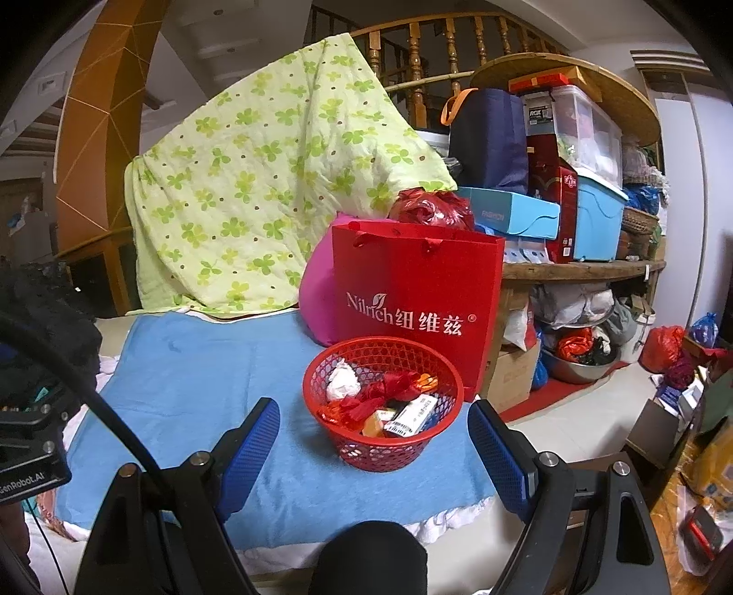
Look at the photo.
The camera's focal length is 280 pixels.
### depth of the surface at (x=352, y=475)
39.8 centimetres.

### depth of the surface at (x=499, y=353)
88.6 centimetres.

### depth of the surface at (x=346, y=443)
36.2 centimetres.

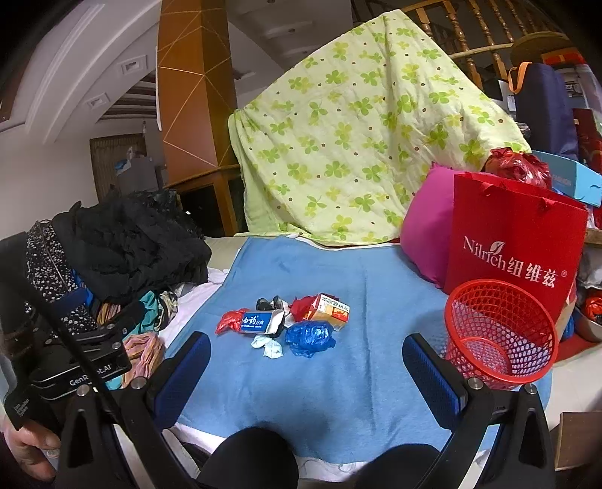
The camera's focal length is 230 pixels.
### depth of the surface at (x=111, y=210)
71.0 centimetres.

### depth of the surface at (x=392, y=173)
102.0 centimetres.

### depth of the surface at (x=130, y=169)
310.8 centimetres.

